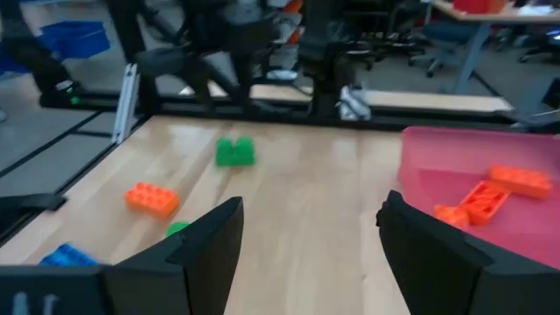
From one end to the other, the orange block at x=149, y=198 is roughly 2.6 inches.
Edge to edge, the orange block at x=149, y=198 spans 1.4 inches.
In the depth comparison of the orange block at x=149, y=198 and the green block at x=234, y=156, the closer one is the orange block.
